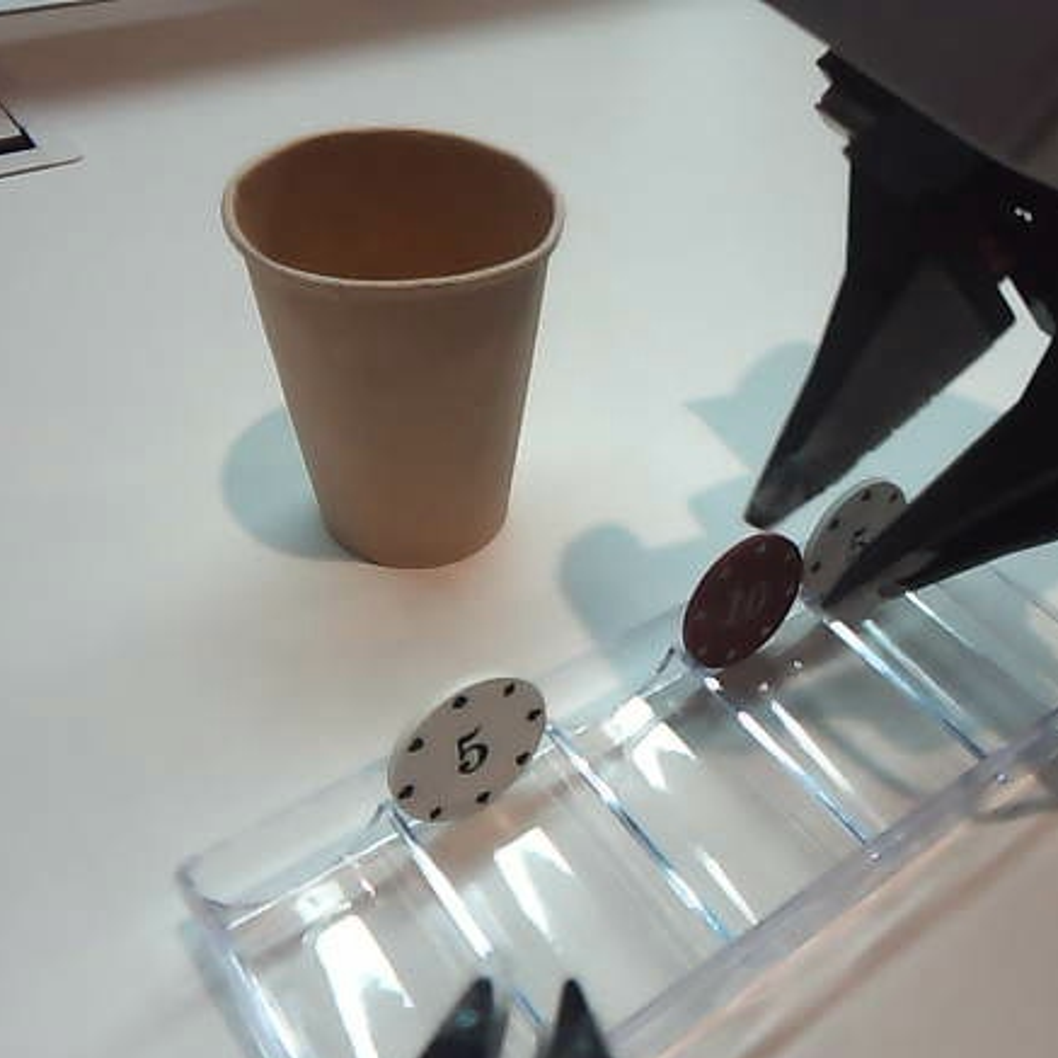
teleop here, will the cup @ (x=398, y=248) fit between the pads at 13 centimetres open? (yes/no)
Yes.
